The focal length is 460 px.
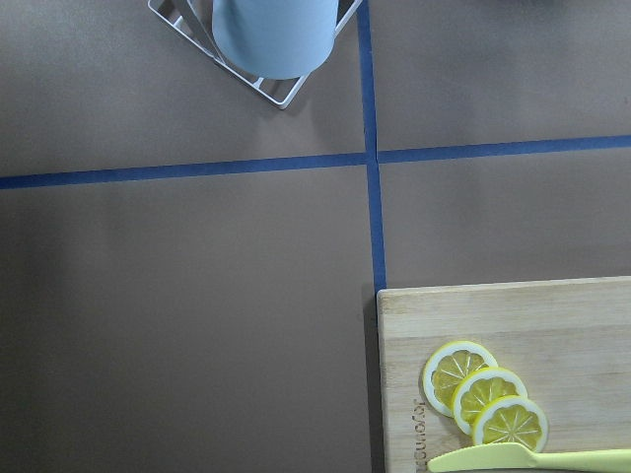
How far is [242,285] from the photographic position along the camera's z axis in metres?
0.371

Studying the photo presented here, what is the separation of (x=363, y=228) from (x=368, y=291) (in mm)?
51

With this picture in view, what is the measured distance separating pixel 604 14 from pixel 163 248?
40.3cm

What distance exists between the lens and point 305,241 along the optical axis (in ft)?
1.216

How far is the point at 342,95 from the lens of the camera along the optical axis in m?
0.370

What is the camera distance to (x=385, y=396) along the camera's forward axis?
35.8cm

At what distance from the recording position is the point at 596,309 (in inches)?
13.89

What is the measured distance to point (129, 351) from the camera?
0.373 metres

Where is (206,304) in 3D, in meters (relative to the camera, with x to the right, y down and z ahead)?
(-0.089, 0.053, 0.372)

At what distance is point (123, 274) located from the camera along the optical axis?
1.222ft

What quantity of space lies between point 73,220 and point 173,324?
118 millimetres

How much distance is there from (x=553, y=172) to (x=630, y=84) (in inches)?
3.72

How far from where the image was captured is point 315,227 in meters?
0.370

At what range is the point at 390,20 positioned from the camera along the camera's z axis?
369mm

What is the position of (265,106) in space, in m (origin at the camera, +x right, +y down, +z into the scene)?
(-0.041, -0.107, 0.370)

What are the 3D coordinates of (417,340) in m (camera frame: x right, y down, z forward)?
(0.079, 0.078, 0.355)

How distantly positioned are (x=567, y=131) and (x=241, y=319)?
0.303 metres
